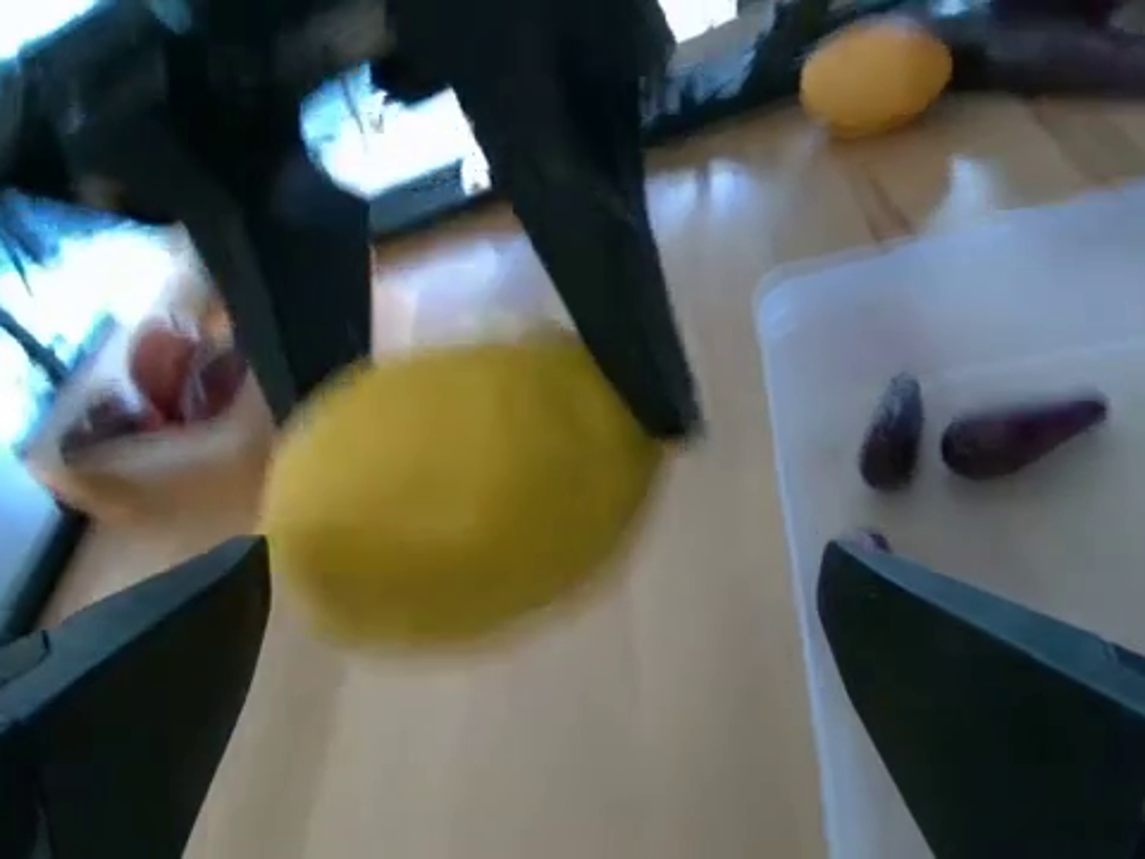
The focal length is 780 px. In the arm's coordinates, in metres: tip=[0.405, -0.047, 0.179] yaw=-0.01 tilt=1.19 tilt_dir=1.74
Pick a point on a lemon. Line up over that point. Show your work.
Lemon: pixel (463, 485)
Spot straight below the gripper: (553, 572)
Offset right in the image ≈ -0.007 m
Offset up in the image ≈ 0.008 m
Image right, in the arm's axes = (cos(yaw), sin(yaw)) = (cos(-0.01), sin(-0.01)) = (1.000, -0.010)
Image up, in the arm's axes = (-sin(yaw), cos(yaw)) = (0.010, 1.000)
Move = offset right × image right + offset up × image up = -0.007 × (1.000, -0.010) + 0.008 × (0.010, 1.000) = (-0.007, 0.008) m
Target = tip + move = (0.405, -0.047) + (-0.007, 0.008) = (0.398, -0.039) m
Distance to move = √((-0.007)² + 0.008²) = 0.011 m
Lined up before moving (within 0.02 m)? 0.011 < 0.02, so yes
